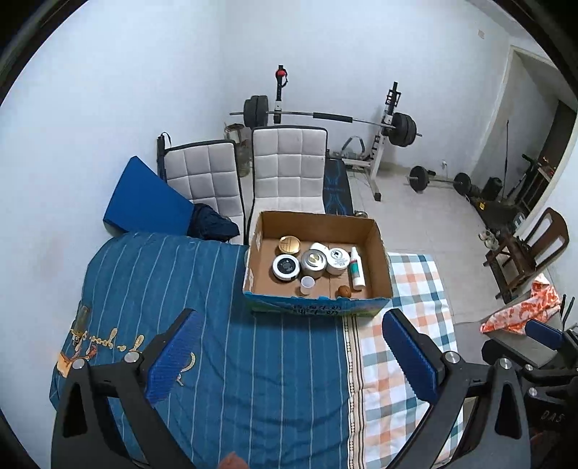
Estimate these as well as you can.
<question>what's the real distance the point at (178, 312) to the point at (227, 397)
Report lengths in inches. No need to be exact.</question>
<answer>10 inches</answer>
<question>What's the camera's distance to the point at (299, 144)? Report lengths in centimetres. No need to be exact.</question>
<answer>103 centimetres</answer>
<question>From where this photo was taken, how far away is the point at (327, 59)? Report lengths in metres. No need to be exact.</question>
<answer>1.38 metres</answer>
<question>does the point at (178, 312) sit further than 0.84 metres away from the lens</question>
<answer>no</answer>
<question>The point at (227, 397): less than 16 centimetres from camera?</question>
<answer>no</answer>
